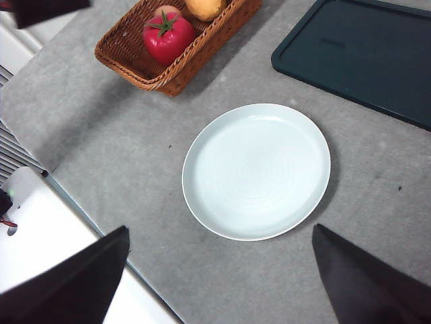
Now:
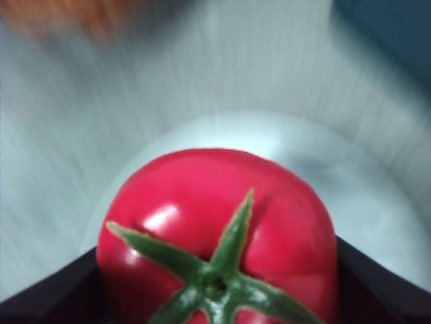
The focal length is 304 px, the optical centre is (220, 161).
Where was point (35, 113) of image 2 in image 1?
[148, 131]
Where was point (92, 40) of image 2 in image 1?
[171, 96]
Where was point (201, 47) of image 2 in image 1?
[220, 87]
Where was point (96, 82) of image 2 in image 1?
[175, 112]
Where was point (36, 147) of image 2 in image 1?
[151, 144]
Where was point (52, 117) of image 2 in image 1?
[156, 130]
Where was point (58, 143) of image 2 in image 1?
[161, 140]
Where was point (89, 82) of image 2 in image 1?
[172, 113]
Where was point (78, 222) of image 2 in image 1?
[175, 168]
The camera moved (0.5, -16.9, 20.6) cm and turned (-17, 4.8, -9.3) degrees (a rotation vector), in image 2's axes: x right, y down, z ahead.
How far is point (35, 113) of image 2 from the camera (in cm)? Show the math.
Match in image 1: (148, 131)
Lens distortion: small
Corrected for the turn = (148, 131) rotated by (17, -4.8, 9.3) degrees = (127, 17)
Shift in y = 17 − 113 = -96 px
Pixels from centre = 17 − 161 = -144 px
Depth = (focal length × move down − pixels from centre × move ahead) / shift = (304 × (-16.9) − (-144) × 20.6) / (-96) = (-5137.6 − (-2966.4)) / (-96) = -2171.2 / (-96) = 22.6 cm
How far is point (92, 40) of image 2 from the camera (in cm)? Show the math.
Match in image 1: (171, 96)
Lens distortion: small
Corrected for the turn = (171, 96) rotated by (17, -4.8, 9.3) degrees = (157, -21)
Shift in x = 157 − 92 = 65 px
Pixels from centre = 157 − 220 = -63 px
Depth = (focal length × move right − pixels from centre × move ahead) / shift = (304 × 0.5 − (-63) × 20.6) / 65 = (152 − (-1297.8)) / 65 = 1449.8 / 65 = 22.3 cm
